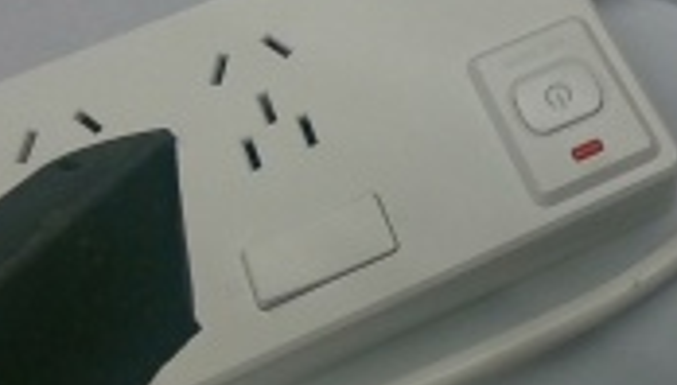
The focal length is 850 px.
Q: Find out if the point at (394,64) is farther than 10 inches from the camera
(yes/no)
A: no
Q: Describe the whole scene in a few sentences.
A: A white power strip lies at an angle across the photo, with socket slots, a plain raised rectangle and a power button beside a small red mark. A dark, angular object covers part of it on the left. A pale cable runs along the lower right over a greyish surface.
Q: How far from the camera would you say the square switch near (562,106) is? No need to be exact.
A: ~7 inches
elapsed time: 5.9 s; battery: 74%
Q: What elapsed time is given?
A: 5.9 s
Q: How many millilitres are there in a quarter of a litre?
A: 250 millilitres
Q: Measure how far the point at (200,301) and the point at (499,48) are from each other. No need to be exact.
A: ~3 inches
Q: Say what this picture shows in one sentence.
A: It is a slightly blurry close-up of a white power strip with a dark object covering part of it.
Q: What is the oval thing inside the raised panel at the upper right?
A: It is a white button with a power symbol on it.
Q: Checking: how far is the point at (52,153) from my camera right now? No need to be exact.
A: ~8 inches
